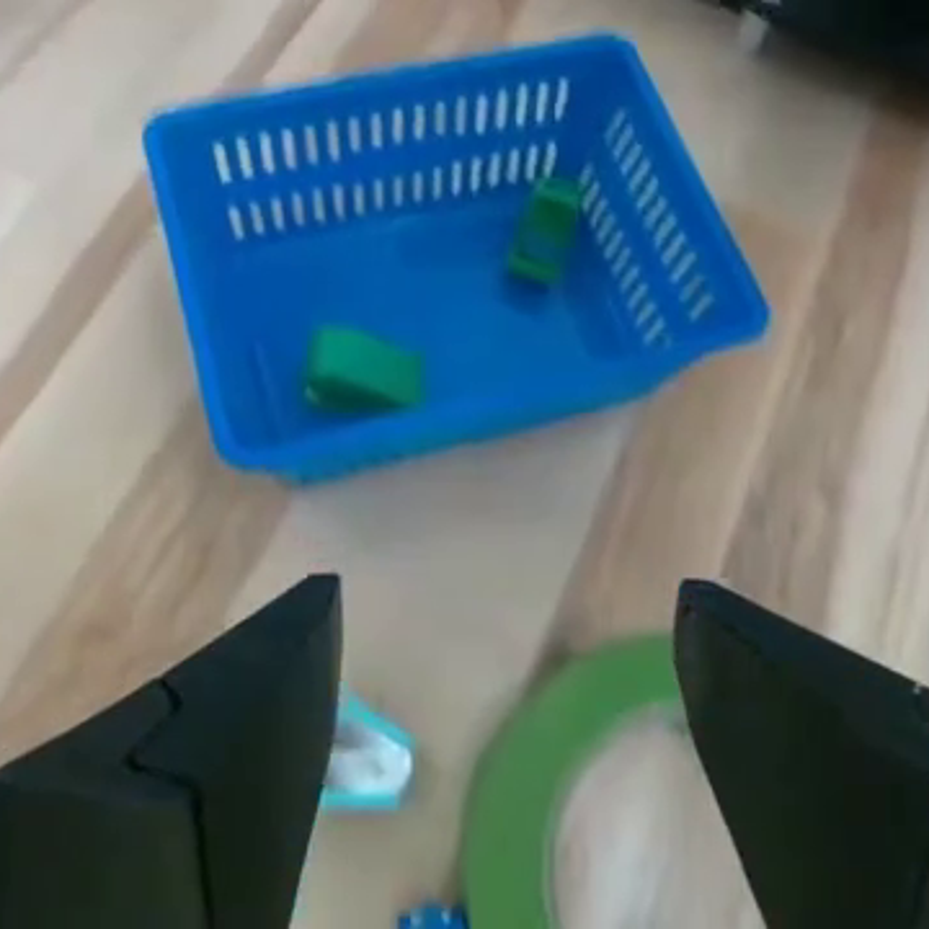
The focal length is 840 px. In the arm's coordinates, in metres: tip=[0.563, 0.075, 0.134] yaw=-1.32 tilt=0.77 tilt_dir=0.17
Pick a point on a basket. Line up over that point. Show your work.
Basket: pixel (432, 246)
Spot straight below the gripper: (433, 732)
Offset right in the image ≈ -0.002 m
Offset up in the image ≈ 0.163 m
Image right, in the arm's axes = (cos(yaw), sin(yaw)) = (cos(-1.32), sin(-1.32)) = (0.248, -0.969)
Image up, in the arm's axes = (-sin(yaw), cos(yaw)) = (0.969, 0.248)
Move = offset right × image right + offset up × image up = -0.002 × (0.248, -0.969) + 0.163 × (0.969, 0.248) = (0.157, 0.042) m
New position = tip + move = (0.563, 0.075) + (0.157, 0.042) = (0.720, 0.117) m
Length of the move = √(0.157² + 0.042²) = 0.163 m
Lined up to begin with (within 0.02 m)? 0.163 ≥ 0.02, so no
